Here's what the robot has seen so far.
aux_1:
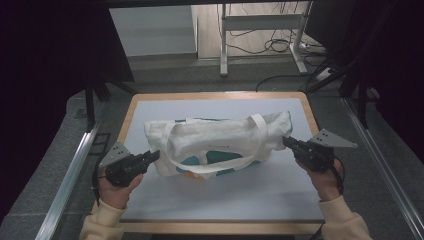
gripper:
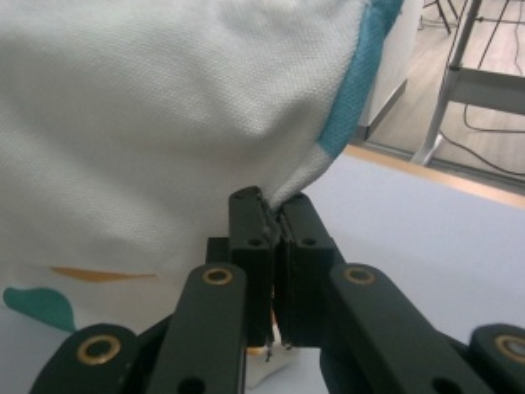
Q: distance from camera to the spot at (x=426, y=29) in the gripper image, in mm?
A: around 3263 millimeters
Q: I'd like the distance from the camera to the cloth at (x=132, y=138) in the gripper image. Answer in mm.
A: around 103 millimeters
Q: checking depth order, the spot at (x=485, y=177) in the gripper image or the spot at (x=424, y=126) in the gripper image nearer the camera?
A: the spot at (x=485, y=177) in the gripper image
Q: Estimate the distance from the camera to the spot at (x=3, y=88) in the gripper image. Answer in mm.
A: around 91 millimeters
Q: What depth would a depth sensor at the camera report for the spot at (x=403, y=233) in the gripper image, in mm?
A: around 360 millimeters
